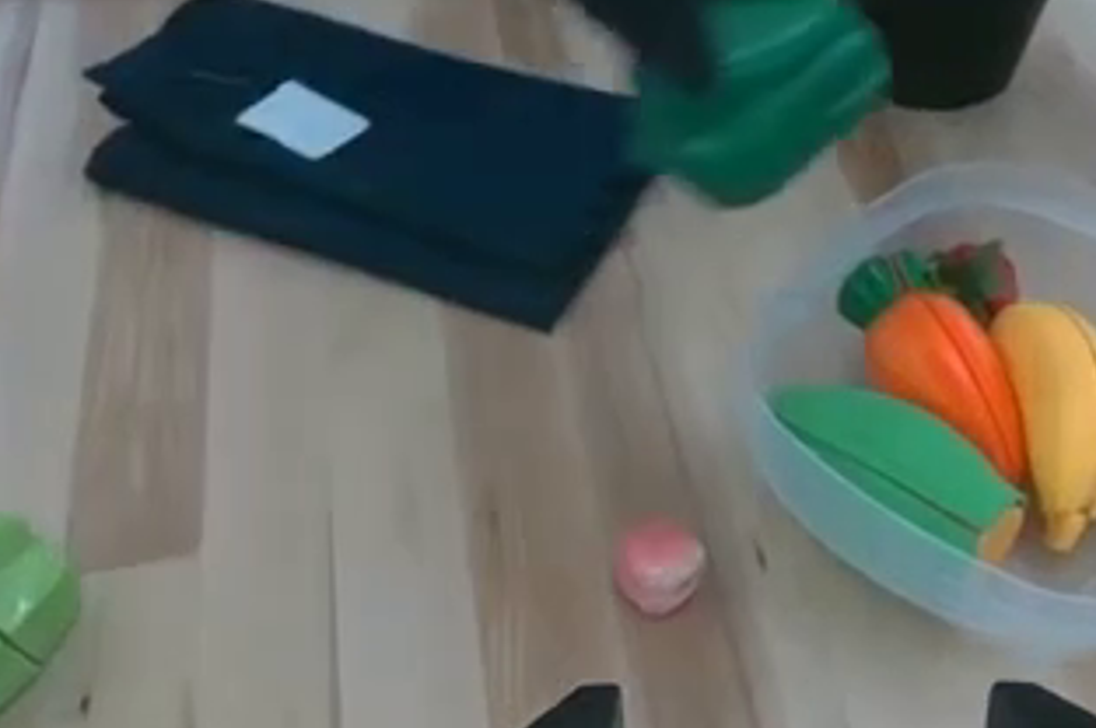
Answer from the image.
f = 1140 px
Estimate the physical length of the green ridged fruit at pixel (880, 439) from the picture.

0.079 m

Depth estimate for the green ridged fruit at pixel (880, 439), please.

0.343 m

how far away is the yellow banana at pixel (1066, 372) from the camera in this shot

0.367 m

